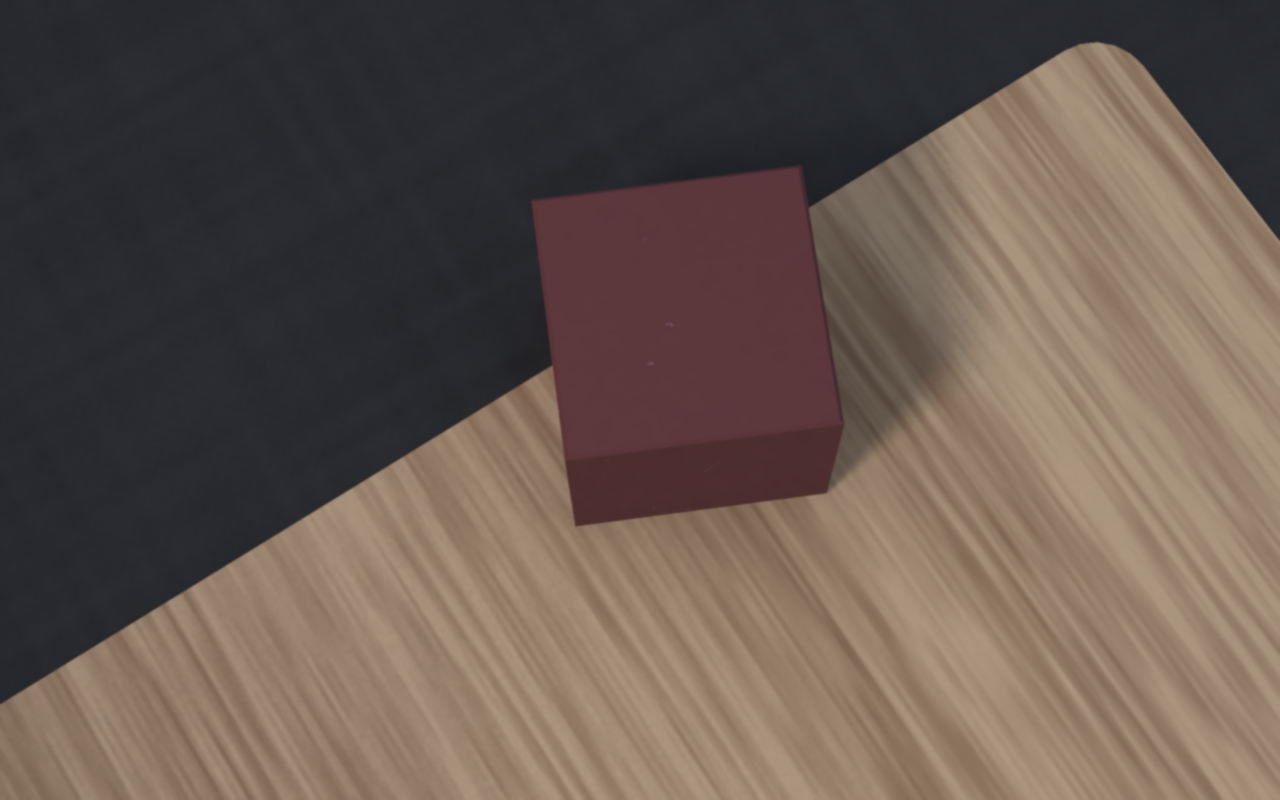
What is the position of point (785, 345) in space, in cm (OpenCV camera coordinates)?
(2.1, -0.8, 34.2)

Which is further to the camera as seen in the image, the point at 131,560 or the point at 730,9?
the point at 730,9

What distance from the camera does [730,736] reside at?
366 mm

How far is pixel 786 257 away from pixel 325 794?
11.0 cm

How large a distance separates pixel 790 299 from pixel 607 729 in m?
0.075

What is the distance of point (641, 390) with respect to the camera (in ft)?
1.115

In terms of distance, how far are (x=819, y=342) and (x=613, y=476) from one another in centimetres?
3.7

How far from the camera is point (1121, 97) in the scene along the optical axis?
39.7cm

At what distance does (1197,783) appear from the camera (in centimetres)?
36.3

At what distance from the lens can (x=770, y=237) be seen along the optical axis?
0.347m

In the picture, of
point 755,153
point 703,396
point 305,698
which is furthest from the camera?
point 755,153

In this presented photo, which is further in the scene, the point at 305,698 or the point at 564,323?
the point at 305,698

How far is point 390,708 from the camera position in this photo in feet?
1.207

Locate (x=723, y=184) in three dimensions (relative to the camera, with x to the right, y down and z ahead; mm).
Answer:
(12, -32, 349)

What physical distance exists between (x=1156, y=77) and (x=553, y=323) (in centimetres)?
12.3

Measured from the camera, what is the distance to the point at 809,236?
347mm

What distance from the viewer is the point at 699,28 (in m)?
0.402

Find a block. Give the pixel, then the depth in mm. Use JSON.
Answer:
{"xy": [688, 345], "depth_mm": 342}
